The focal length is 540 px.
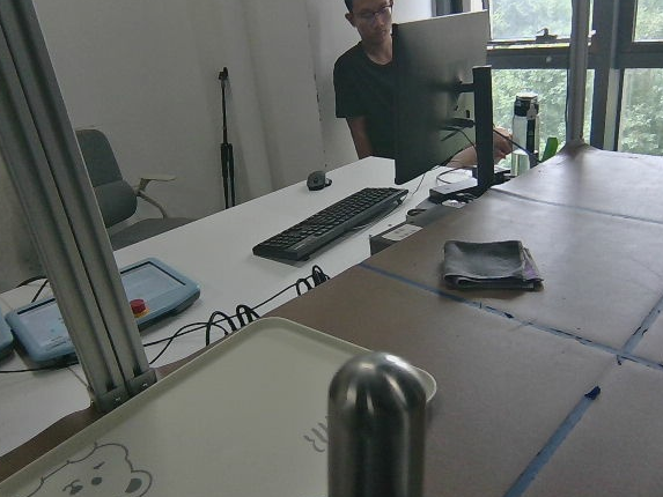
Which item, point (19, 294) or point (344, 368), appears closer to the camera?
point (344, 368)

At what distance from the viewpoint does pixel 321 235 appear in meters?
1.197

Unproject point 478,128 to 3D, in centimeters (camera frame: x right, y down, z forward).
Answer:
(34.2, -27.9, 125.2)

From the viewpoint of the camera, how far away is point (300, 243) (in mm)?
1163

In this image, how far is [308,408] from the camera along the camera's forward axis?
559mm

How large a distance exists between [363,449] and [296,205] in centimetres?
137.2

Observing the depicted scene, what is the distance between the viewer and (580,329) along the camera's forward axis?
63.7 centimetres

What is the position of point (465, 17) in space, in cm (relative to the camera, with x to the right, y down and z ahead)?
(30.5, -52.4, 121.7)

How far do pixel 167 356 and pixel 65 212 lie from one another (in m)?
0.376

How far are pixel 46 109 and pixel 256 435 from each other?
0.365m

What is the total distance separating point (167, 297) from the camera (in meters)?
0.992

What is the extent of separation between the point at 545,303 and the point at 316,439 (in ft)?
1.189

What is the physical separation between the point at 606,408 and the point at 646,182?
2.355 feet

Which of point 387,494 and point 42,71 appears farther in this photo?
point 42,71

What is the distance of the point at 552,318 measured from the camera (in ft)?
2.185

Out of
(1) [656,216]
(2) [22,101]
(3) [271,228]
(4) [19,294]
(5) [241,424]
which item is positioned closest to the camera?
(2) [22,101]

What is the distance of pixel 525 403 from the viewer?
53.3cm

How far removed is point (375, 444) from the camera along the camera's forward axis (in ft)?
0.405

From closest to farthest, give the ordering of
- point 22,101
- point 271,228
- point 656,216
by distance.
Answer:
point 22,101 → point 656,216 → point 271,228

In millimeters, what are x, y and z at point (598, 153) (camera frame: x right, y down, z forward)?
(637, -228, 1278)

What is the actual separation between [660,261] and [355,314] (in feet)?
1.460

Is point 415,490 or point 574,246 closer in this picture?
point 415,490

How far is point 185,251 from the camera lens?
1.253 metres
